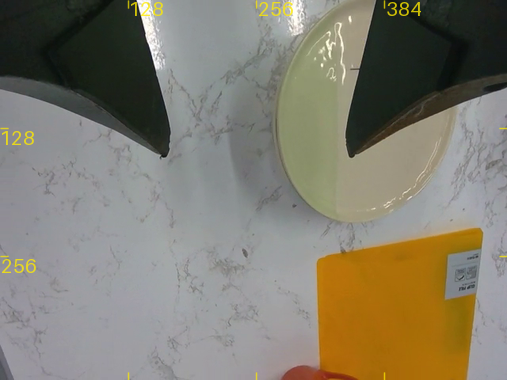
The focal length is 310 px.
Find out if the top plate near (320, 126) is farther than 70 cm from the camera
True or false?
False

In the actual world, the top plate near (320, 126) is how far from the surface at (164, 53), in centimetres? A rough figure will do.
16 cm

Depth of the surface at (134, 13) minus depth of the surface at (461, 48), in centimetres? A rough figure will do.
I'd say 4 cm.

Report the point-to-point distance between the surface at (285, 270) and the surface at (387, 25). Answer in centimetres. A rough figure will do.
Best guess: 32 cm.

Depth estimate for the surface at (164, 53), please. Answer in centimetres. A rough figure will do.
Roughly 30 cm from the viewpoint.

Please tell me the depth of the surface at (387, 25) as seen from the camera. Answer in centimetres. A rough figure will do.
Roughly 10 cm.

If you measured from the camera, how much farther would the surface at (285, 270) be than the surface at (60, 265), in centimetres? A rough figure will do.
Something like 6 cm.

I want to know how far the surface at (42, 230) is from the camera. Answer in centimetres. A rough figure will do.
I'd estimate 31 cm.

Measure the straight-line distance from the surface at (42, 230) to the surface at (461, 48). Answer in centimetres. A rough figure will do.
Straight line: 36 cm.

